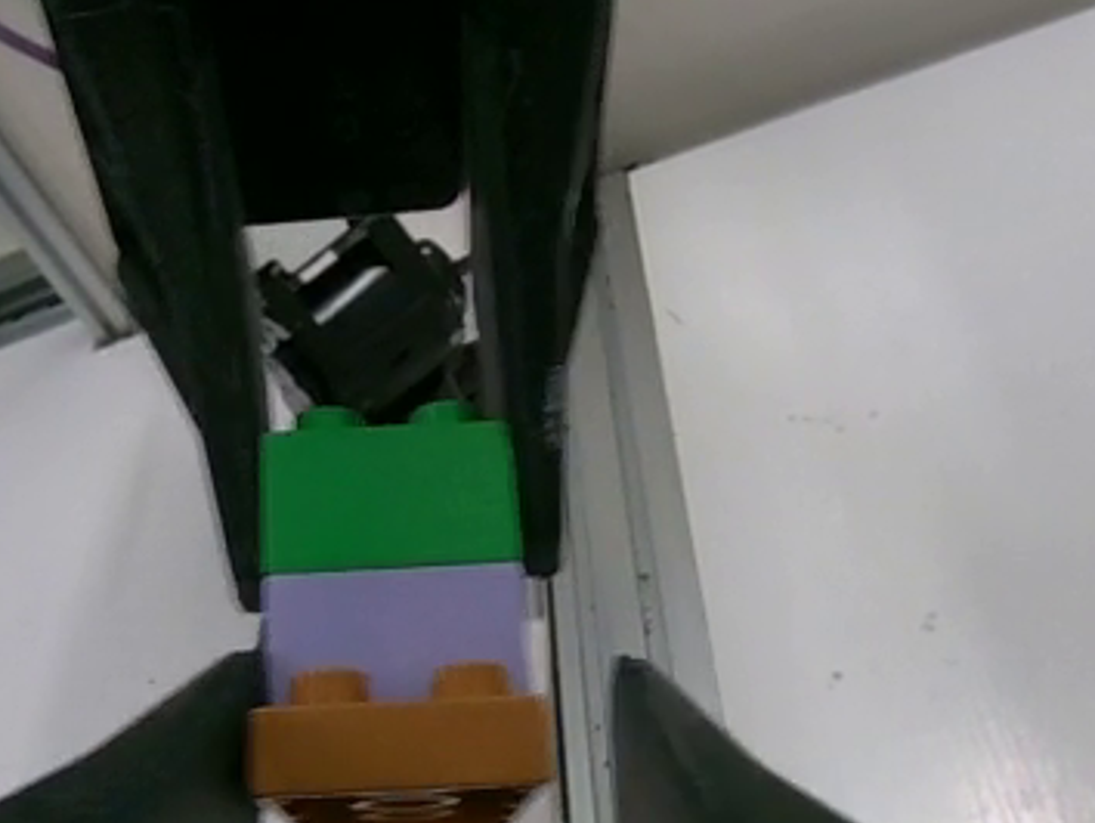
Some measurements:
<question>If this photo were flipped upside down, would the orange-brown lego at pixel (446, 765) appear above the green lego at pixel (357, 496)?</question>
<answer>Yes.</answer>
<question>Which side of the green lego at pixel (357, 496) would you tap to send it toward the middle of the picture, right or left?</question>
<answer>Left.</answer>
